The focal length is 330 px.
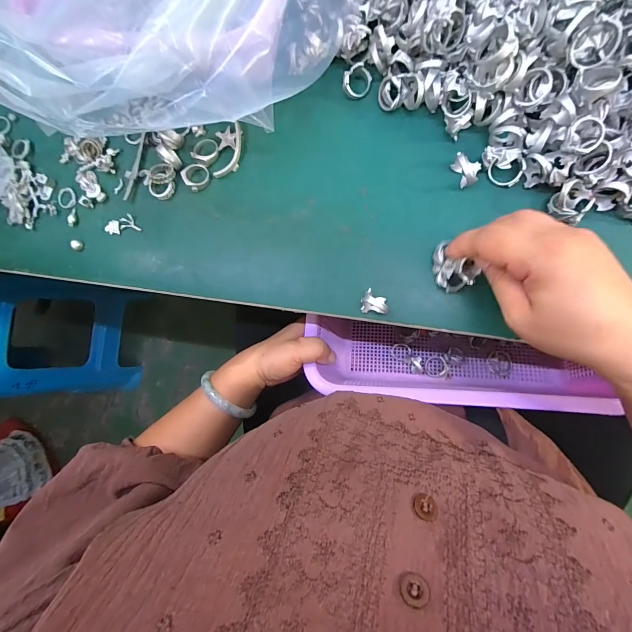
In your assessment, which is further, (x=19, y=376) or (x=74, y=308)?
(x=74, y=308)

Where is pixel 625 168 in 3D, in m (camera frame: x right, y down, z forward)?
(0.217, -0.104, 0.230)

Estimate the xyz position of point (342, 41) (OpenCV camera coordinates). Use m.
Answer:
(0.023, -0.231, 0.276)

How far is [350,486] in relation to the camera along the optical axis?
177mm

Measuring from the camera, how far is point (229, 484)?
0.602 feet

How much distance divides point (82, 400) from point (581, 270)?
1374 millimetres

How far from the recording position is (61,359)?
1.050 m

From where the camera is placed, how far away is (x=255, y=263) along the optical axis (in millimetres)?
296

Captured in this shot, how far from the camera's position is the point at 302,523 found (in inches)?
6.35

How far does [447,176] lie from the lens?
0.891 ft

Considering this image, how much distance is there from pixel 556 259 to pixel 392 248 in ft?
0.404

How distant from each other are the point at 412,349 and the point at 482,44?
279mm

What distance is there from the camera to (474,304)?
26.3cm

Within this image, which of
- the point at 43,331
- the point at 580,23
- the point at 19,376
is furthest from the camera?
the point at 43,331

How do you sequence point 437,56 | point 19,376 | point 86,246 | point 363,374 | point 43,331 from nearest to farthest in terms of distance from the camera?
1. point 437,56
2. point 86,246
3. point 363,374
4. point 19,376
5. point 43,331

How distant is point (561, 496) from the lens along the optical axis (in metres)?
0.183

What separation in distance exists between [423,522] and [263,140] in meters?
0.316

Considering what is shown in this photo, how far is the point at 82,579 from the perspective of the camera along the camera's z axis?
5.73 inches

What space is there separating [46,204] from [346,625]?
1.369ft

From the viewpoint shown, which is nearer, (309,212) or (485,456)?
(485,456)

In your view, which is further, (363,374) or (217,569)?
(363,374)

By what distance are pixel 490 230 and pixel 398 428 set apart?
145 millimetres

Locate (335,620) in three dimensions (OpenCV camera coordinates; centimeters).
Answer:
(0.8, 12.9, 13.9)
